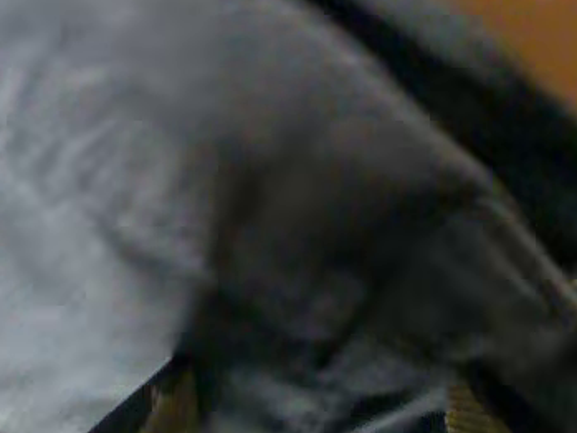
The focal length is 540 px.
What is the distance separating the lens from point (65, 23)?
0.326 feet

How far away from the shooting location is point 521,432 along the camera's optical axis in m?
0.066

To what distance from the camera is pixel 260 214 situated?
0.102 m

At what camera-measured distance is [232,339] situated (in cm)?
10.7

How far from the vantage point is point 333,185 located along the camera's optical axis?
0.326 feet

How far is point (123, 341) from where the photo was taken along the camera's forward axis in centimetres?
11.1

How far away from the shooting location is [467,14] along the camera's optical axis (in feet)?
0.296

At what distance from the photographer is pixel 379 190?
98 millimetres

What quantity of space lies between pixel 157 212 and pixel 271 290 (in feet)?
0.087

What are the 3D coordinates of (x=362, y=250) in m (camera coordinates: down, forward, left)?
(0.006, 0.102, -0.014)

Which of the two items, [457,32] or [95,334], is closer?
[457,32]

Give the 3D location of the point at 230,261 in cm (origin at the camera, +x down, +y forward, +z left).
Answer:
(0.9, 10.5, 1.1)

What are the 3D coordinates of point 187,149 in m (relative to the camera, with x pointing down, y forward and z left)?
(-0.013, 0.101, 0.019)

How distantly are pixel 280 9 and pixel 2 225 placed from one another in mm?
70

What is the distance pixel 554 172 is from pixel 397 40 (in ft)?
0.123

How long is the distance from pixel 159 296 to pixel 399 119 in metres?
0.058

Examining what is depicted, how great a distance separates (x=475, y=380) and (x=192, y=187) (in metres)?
0.060

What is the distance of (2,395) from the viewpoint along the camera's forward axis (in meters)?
0.118

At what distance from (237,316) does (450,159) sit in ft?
0.166
